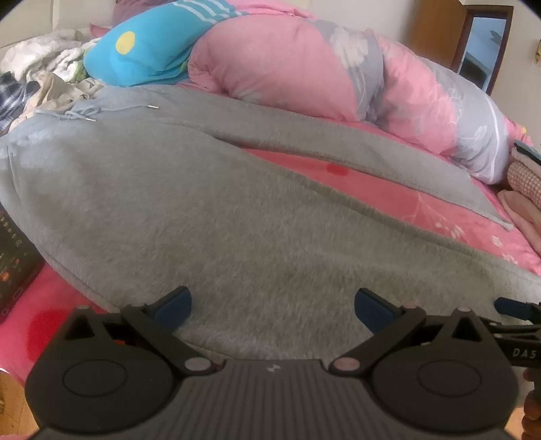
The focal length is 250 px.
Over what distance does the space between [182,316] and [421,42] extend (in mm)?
2766

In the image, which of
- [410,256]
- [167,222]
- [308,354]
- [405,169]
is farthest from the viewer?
[405,169]

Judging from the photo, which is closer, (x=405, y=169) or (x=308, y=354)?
(x=308, y=354)

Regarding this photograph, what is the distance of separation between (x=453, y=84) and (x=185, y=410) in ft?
2.508

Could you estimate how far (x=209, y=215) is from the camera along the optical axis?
0.657ft

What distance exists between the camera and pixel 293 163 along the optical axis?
0.311 m

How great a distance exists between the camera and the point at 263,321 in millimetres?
144

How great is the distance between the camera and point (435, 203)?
1.125ft

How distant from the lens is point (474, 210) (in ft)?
1.227

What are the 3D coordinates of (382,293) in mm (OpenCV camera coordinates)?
(86, 49, 180)

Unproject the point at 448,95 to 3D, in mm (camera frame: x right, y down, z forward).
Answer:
(437, -333, 446)

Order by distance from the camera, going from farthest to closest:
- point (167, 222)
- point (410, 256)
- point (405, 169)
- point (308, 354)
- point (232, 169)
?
point (405, 169) → point (232, 169) → point (410, 256) → point (167, 222) → point (308, 354)

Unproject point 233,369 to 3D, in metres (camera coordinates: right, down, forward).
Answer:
(-0.010, 0.037, 0.060)

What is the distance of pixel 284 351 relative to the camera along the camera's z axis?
0.132 metres

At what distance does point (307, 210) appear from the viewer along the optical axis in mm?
234

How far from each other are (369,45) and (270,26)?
0.232 m

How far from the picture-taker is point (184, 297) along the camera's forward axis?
0.122m

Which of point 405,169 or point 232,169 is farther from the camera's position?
point 405,169

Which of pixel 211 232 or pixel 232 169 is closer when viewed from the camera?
pixel 211 232

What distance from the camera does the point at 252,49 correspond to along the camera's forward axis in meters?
0.414

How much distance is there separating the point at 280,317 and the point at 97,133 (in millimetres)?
317

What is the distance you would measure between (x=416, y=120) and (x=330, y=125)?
250mm

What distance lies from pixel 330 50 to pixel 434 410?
603 millimetres
